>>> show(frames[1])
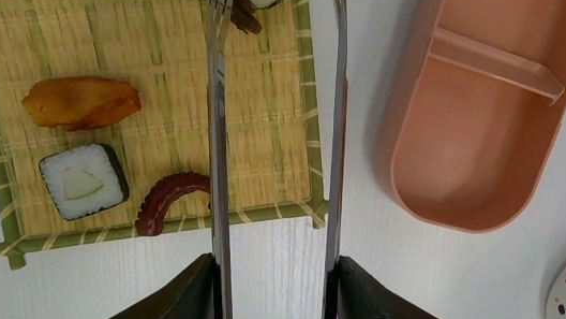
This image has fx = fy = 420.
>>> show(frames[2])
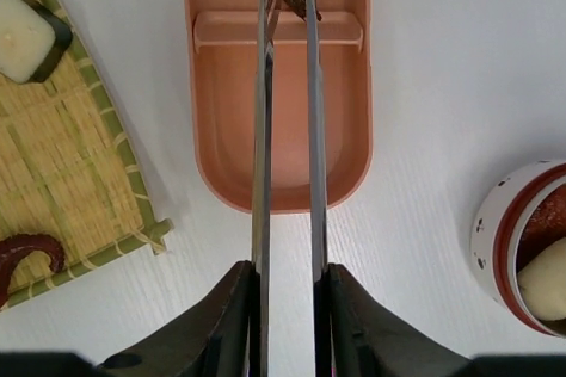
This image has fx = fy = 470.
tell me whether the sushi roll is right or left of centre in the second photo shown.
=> left
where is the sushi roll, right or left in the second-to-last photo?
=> left
